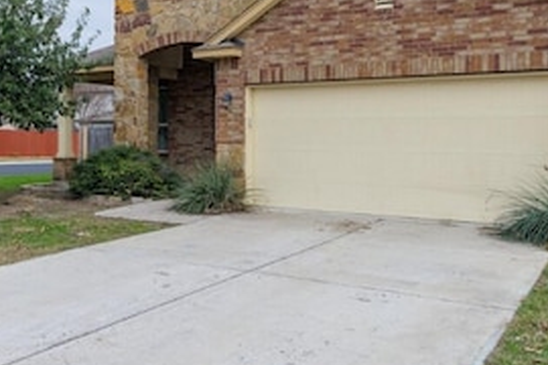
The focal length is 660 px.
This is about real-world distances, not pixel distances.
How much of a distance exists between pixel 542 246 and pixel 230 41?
6304mm

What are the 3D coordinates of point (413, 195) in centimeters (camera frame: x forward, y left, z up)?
(1109, -220, -19)

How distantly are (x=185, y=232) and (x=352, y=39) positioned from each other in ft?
14.2

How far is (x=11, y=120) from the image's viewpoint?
11752mm

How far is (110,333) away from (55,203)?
28.1 feet

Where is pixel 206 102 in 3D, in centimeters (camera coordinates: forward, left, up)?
(1674, 178, 208)

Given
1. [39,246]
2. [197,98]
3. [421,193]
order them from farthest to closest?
[197,98] > [421,193] > [39,246]

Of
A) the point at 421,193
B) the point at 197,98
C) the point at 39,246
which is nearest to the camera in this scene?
the point at 39,246

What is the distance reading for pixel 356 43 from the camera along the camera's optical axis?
1108 centimetres

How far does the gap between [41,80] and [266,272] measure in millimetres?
7239

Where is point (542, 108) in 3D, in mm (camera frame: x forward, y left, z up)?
(10135, -3862, 1109)

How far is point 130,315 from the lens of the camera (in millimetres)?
5372

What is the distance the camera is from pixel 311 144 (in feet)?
38.8

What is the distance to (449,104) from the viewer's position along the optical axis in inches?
422

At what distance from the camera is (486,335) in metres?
5.14

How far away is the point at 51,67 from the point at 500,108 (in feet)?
25.6

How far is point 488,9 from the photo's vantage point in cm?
1015

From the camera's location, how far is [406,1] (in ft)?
34.9

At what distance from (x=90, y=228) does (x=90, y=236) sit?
74 centimetres

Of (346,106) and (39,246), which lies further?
(346,106)

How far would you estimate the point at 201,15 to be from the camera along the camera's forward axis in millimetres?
13922

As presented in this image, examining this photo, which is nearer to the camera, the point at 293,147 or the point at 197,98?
the point at 293,147

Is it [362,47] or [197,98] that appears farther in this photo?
[197,98]
